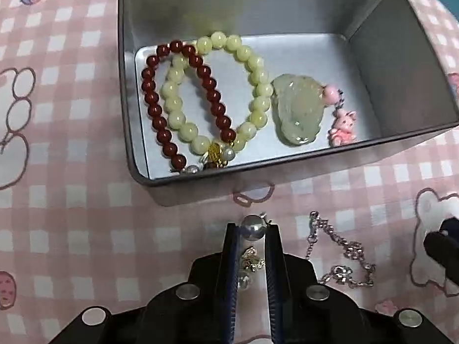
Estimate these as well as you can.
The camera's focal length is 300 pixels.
The pearl earring, as compared with the pink charm, is found further to the left in the image.
Vertical direction in the photo, the pink charm to the pearl earring: down.
The answer for where the jade pendant is vertically in the image relative to the pearl earring is up.
